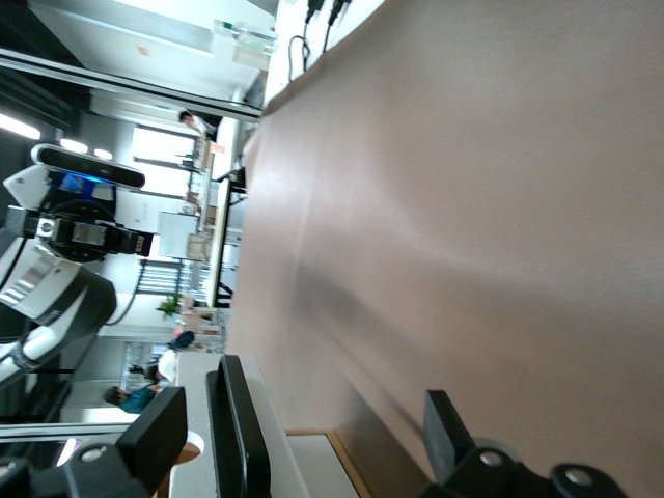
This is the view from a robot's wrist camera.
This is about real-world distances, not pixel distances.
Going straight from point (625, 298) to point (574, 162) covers 8.3 centimeters.
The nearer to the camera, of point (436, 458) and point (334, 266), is point (436, 458).
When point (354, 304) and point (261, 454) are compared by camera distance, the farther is point (354, 304).
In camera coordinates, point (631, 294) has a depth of 19.3 centimeters.
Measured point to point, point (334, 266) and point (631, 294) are 40.4 centimeters apart.
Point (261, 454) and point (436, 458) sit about 11.2 centimeters from each other.
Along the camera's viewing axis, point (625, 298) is 19.5 centimeters out.
